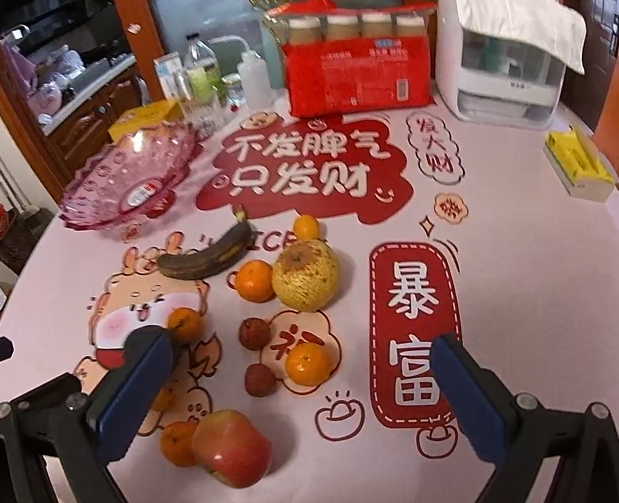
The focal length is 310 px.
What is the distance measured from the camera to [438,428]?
8.97 inches

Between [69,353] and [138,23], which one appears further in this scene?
[138,23]

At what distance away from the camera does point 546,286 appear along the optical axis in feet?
0.958

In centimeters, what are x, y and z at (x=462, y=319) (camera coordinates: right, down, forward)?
(15.9, 7.2, 28.8)

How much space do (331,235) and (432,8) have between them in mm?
495

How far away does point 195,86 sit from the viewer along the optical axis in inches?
23.29

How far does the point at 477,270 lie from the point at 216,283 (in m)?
0.307

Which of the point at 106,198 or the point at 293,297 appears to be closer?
the point at 293,297

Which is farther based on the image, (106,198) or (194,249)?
(106,198)

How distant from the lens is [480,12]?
12.56 inches

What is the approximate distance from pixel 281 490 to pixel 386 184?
39.5cm

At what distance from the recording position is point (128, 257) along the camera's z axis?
0.394 m

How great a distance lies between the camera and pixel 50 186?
1004 millimetres

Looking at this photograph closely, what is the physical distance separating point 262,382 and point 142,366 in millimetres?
184

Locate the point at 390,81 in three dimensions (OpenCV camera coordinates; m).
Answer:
(0.154, -0.317, 0.503)

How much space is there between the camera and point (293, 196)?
0.427 meters

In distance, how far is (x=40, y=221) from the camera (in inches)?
43.86
